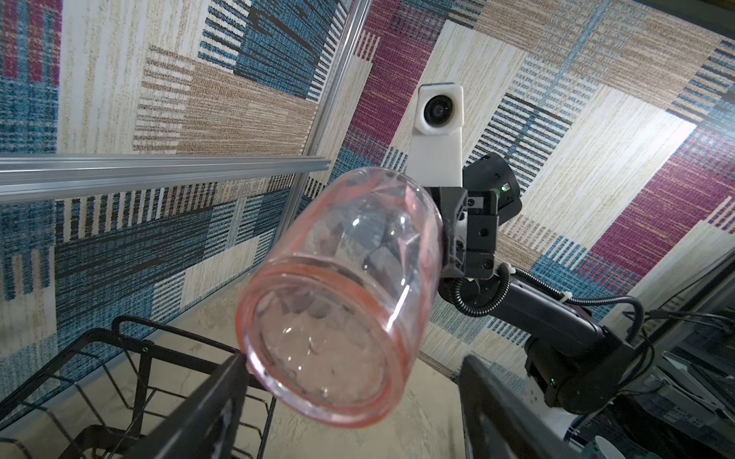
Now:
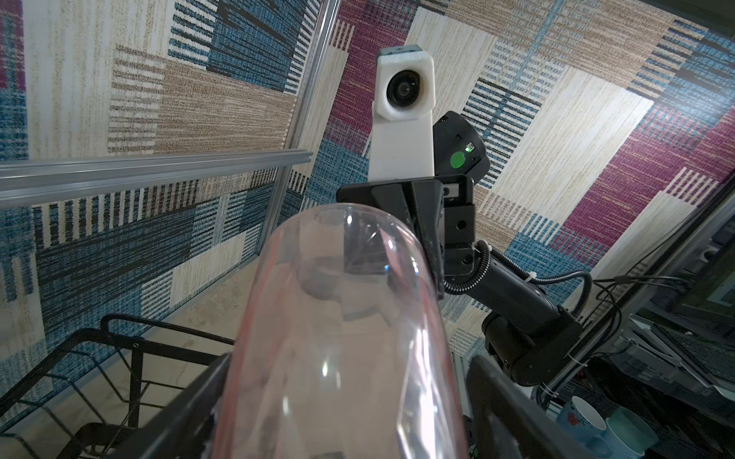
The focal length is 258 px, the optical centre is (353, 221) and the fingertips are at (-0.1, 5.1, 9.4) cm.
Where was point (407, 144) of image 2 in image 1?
[438, 156]
